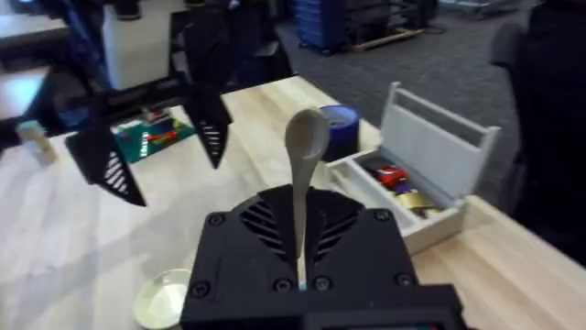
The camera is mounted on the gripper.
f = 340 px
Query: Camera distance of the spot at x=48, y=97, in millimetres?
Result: 1348 mm or so.
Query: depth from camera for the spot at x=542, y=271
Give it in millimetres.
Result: Looks like 390 mm.
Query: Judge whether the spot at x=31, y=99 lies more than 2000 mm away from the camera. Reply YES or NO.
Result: NO
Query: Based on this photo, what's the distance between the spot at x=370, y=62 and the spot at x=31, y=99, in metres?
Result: roughly 3.007 m
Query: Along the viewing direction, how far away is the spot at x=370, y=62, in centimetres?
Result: About 352.4 cm from the camera.
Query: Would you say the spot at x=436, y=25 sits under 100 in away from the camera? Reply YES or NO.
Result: NO
